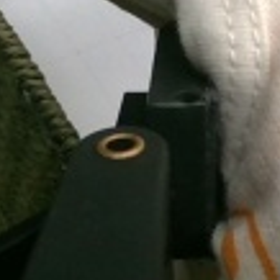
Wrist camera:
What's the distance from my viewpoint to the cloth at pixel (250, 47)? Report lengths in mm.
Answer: I'd estimate 89 mm.
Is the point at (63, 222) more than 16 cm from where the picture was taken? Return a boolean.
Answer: false
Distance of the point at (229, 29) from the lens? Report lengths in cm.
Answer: 8.9 cm, roughly.
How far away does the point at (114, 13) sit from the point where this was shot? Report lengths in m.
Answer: That's 0.361 m.
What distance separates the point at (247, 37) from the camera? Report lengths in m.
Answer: I'd estimate 0.089 m.
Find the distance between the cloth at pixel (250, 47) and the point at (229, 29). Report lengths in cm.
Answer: About 0.4 cm.
